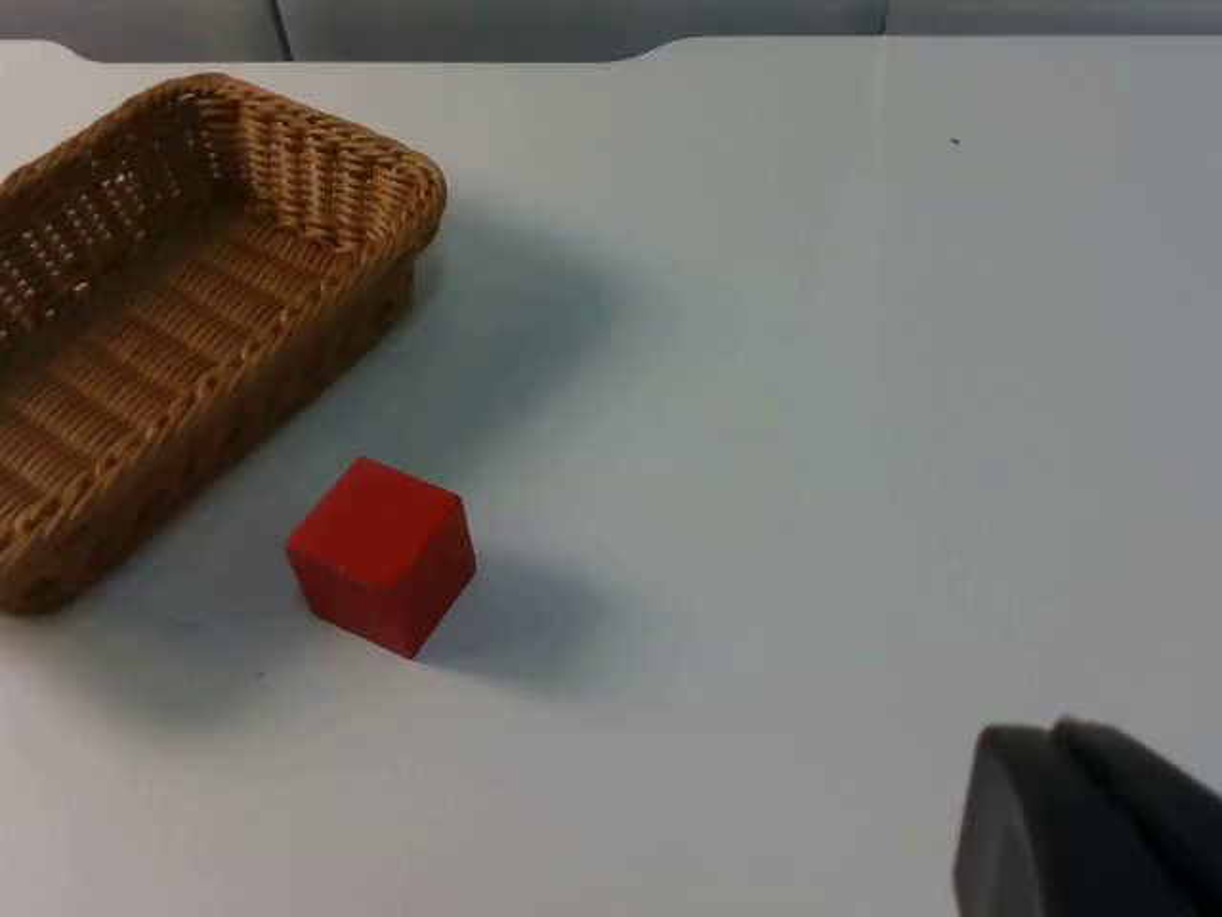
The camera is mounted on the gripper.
**Question:** The cube — how wide is it in reality?
A: 32 centimetres
B: 15 centimetres
C: 7 centimetres
D: 69 centimetres
**Answer:** C: 7 centimetres

**Question:** how far between the basket at (251, 98) and the cube at (384, 554)
A: 30 centimetres
B: 43 centimetres
C: 21 centimetres
**Answer:** A: 30 centimetres

**Question:** Which one is more in the foreground, the basket or the cube?
A: the basket
B: the cube
**Answer:** B: the cube

